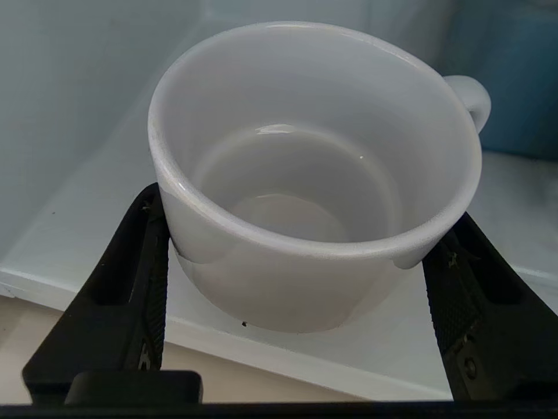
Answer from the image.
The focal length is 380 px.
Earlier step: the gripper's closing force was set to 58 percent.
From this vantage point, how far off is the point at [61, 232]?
17.4 cm
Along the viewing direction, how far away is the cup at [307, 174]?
13.3 cm
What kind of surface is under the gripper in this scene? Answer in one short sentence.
It is a smooth white surface that looks like a shelf.
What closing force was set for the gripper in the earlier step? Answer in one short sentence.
The closing force was set to 58 percent.
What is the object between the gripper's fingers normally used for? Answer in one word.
Drinking
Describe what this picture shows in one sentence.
A black two-fingered gripper is positioned around a white cup with a handle, with a white surface beneath it and a blue object in the background.
